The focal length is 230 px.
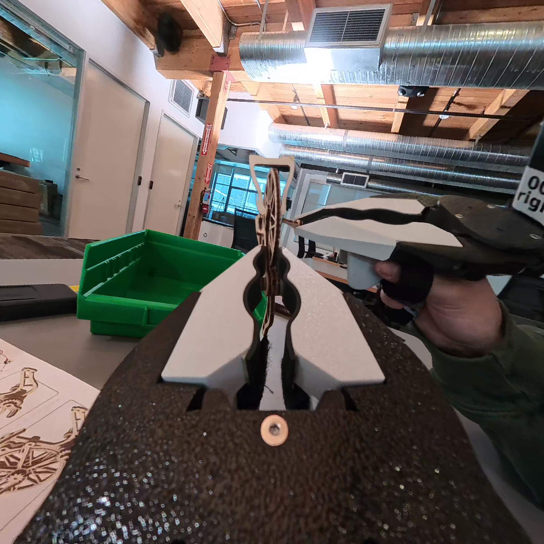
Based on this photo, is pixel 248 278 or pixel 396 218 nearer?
pixel 248 278

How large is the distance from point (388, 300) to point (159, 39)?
5.153 m

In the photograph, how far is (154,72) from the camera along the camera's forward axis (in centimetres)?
367.3

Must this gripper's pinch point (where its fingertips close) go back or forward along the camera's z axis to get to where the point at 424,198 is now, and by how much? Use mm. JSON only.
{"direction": "forward", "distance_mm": 36}

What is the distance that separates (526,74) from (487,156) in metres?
2.322

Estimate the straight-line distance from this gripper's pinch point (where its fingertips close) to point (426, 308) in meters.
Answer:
0.140

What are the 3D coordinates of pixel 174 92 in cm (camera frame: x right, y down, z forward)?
(-174.0, -319.5, 405.7)

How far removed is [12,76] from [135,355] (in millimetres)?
4256

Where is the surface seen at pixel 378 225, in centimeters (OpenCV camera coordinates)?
(7.0, -3.0, 15.0)

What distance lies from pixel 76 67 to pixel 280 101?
329.3 centimetres

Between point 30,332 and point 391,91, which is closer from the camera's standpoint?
point 30,332

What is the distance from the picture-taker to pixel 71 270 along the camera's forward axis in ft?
1.395

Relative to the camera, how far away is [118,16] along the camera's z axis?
3039 mm

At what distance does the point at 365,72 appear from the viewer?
2.263 meters

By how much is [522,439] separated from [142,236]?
56.9 cm

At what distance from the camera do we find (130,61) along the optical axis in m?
3.337

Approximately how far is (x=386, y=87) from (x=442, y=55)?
194.6 centimetres

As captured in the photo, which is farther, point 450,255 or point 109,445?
point 450,255

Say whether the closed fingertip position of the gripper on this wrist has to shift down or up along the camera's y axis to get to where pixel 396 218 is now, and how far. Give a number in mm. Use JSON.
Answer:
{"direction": "up", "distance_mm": 25}

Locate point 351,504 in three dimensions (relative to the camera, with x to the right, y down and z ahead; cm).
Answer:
(1.4, 4.1, 4.0)

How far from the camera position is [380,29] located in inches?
76.07

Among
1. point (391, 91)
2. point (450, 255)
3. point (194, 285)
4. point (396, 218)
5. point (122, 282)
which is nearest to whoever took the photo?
point (450, 255)

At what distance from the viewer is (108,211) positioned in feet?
12.273

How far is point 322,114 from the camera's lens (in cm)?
421.4

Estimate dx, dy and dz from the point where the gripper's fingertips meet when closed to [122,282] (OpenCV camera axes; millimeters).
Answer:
(-233, 32, 204)

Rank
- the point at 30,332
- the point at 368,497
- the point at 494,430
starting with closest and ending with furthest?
the point at 368,497
the point at 494,430
the point at 30,332

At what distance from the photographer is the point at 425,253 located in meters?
0.136
